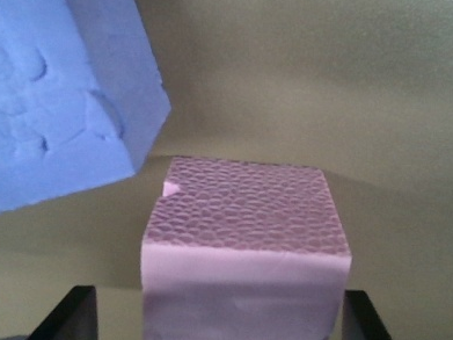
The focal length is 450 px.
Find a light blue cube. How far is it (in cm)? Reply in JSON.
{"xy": [19, 94], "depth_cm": 10.8}
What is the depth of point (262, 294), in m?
0.131
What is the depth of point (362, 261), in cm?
19.9
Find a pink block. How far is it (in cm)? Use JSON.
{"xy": [246, 251], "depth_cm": 12.6}
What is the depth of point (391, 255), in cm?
19.8
